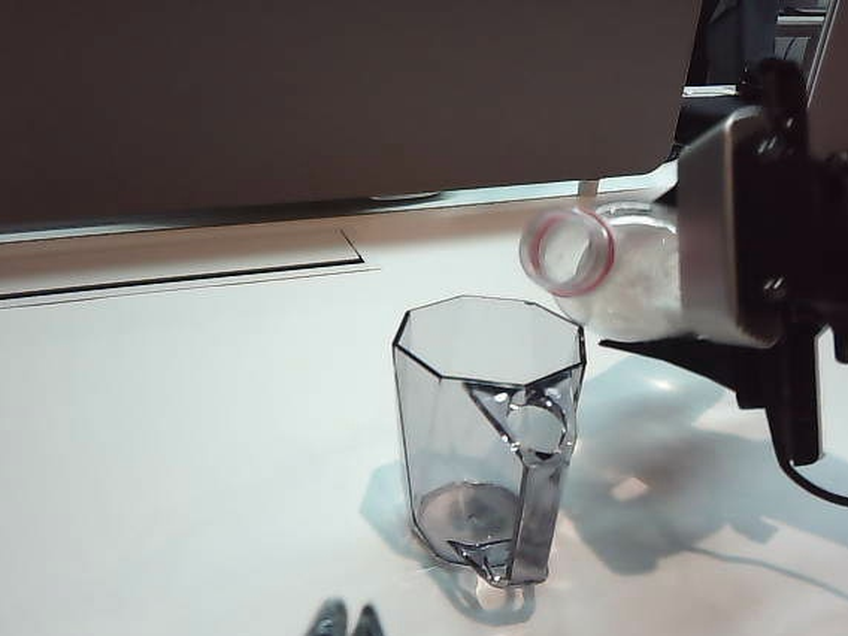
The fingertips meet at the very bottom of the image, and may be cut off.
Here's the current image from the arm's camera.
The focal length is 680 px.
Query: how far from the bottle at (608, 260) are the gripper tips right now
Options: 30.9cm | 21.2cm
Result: 21.2cm
